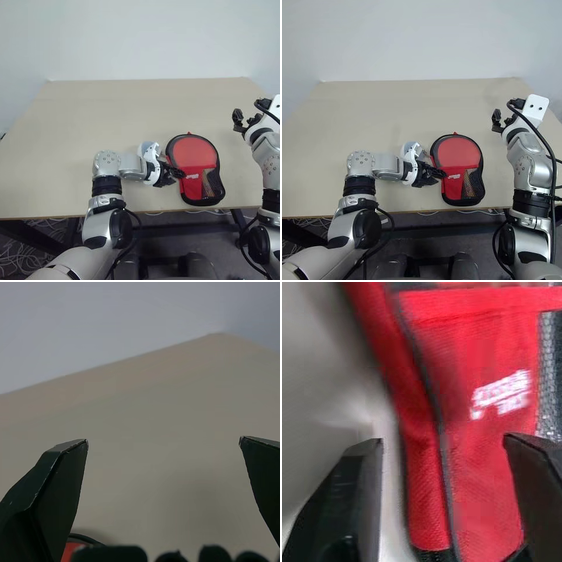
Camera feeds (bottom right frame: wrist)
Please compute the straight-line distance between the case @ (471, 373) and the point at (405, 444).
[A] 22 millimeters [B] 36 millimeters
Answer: [B]
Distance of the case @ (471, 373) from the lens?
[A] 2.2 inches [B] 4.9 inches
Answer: [B]
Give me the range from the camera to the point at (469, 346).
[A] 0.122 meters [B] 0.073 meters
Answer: [A]
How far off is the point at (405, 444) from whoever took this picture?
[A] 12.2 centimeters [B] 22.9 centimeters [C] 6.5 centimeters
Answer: [A]
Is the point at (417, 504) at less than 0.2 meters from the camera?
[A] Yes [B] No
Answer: [A]
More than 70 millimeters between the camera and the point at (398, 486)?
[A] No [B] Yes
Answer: [B]
